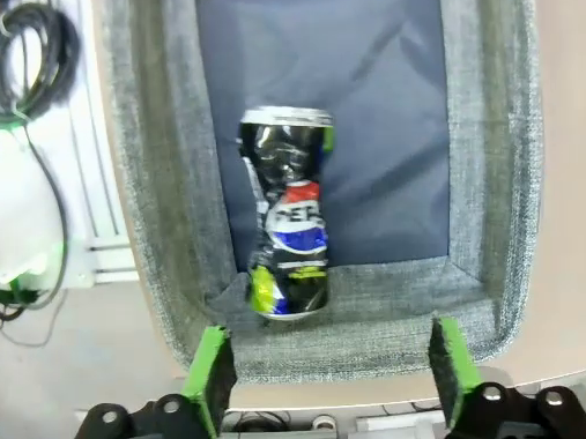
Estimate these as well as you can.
Query: Depth of pixel (175, 321) from the viewer? Answer in centimetres. No need to be exact. Leave out the unit.
Result: 25
Query: Please give distance of pixel (198, 278) from the dark blue-black crushed can at (286, 214). Answer in centimetres. No need to be exact. Leave out the unit.
Result: 9
Query: Compute the depth of the dark blue-black crushed can at (286, 214) in camera coordinates. Answer in centimetres. No need to be exact. Leave out the unit.
Result: 26
Query: Which is the closer of the two, pixel (126, 109) or pixel (362, 277)?
Result: pixel (126, 109)
Query: distance camera pixel (198, 278)
Answer in centimetres. No need to be exact. Leave out the unit.
Result: 30
